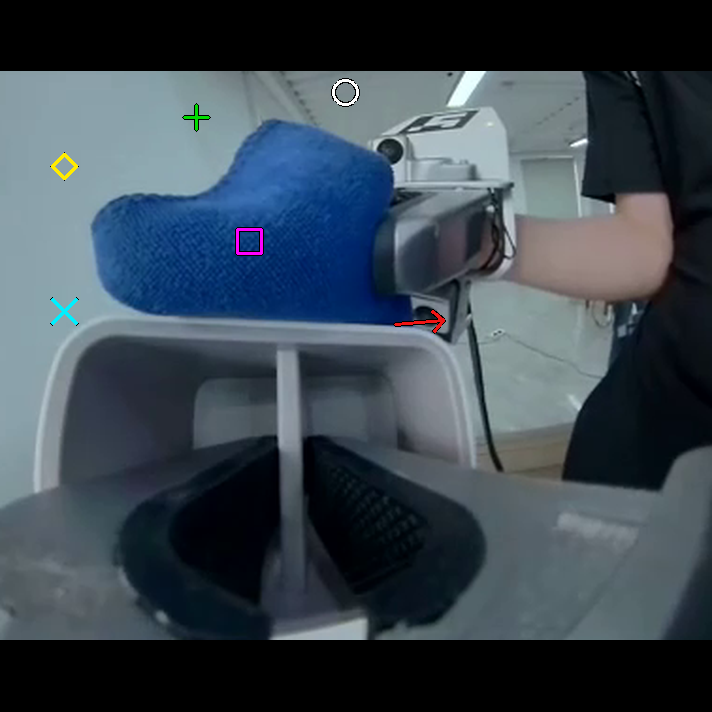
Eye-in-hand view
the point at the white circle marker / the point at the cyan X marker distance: 293.6cm.
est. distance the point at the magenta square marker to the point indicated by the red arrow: 15.9cm.
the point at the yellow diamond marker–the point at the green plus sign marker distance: 73.2cm.
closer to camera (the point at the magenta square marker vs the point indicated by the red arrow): The point at the magenta square marker.
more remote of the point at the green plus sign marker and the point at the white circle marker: The point at the white circle marker.
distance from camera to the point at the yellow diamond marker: 34.2cm.
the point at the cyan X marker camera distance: 42.3cm.
